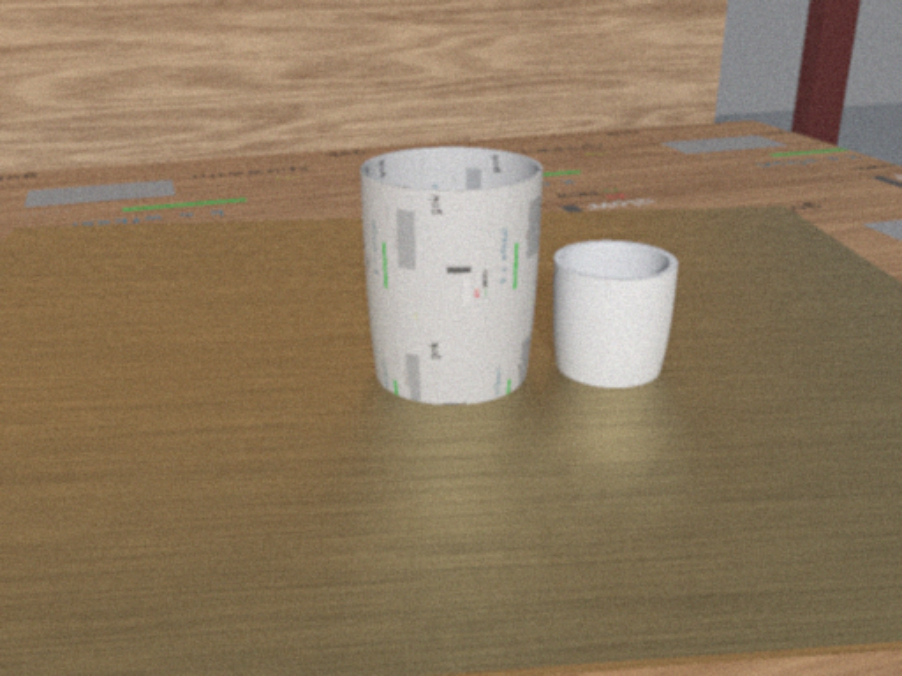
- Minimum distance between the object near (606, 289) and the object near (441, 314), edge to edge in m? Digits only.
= 0.008
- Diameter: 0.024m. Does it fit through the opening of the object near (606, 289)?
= Yes
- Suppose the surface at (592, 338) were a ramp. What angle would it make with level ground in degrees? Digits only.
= 87
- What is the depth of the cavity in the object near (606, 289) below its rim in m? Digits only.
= 0.040
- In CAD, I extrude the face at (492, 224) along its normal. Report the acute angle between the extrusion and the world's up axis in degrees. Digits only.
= 90
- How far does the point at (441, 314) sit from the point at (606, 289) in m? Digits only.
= 0.064
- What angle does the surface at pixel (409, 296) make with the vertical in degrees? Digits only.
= 2
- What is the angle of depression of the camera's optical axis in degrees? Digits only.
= 24
